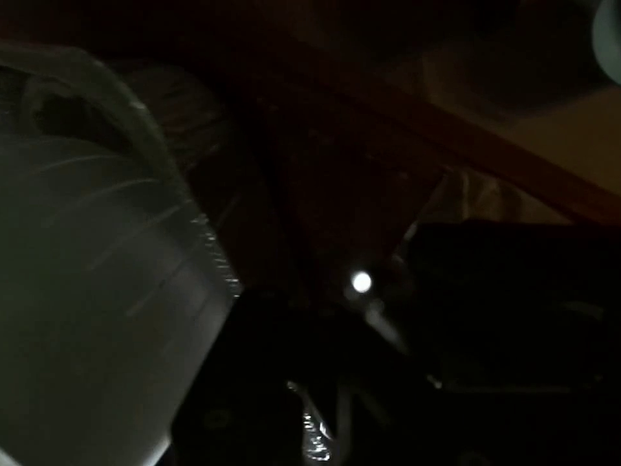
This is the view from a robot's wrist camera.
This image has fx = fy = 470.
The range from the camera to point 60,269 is 22.2cm.
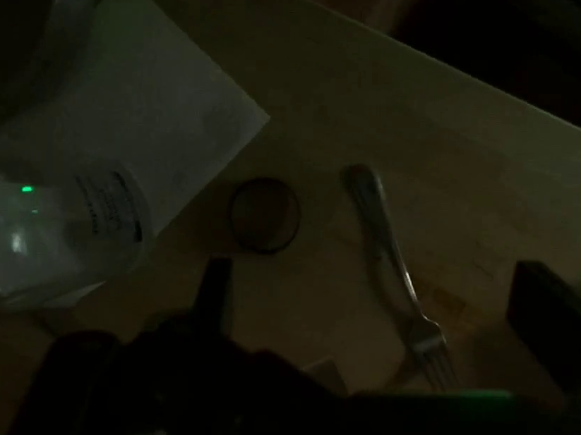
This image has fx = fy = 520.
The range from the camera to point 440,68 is 42.0cm.
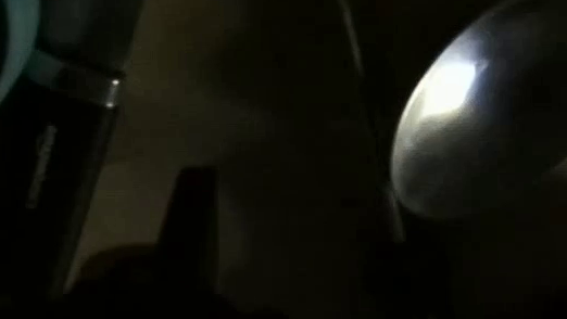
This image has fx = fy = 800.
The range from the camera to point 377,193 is 21.9cm.
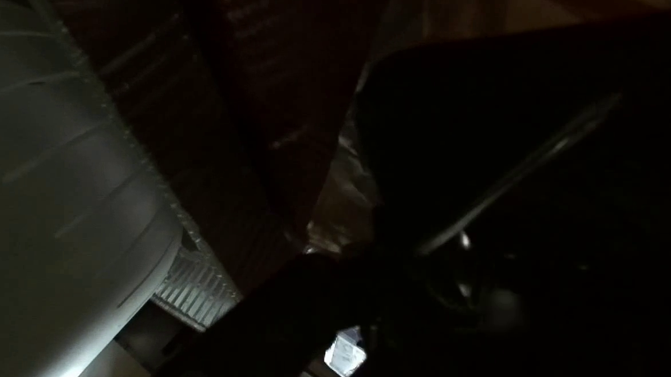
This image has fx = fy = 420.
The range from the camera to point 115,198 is 19.9cm.
